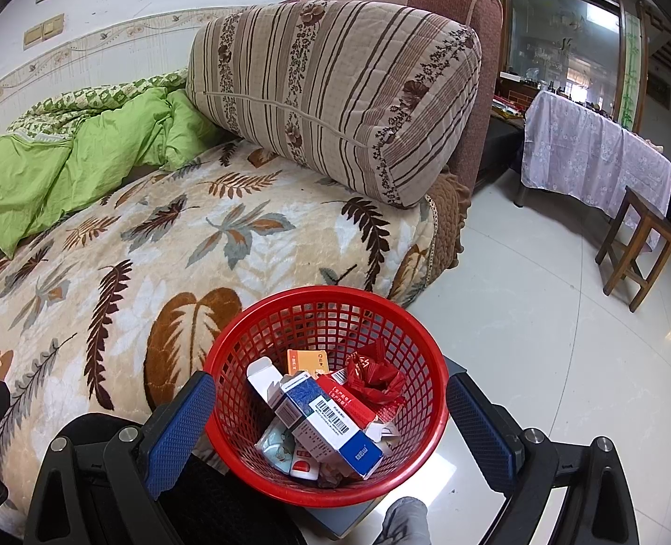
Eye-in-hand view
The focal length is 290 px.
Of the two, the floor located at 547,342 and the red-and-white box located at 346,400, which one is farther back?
The more distant is the floor.
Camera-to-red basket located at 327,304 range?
Maybe 11.7 inches.
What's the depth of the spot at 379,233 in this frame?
Somewhere near 16.2 inches.
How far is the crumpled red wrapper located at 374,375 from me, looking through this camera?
The camera is 10.8 inches from the crumpled red wrapper located at 374,375.
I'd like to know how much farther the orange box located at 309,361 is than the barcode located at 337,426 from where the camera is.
About 3.2 inches.
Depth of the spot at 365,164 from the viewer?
About 15.6 inches from the camera.
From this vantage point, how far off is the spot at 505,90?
I'd say 77.9 inches.
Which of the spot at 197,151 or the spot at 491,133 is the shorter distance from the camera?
The nearer one is the spot at 197,151.
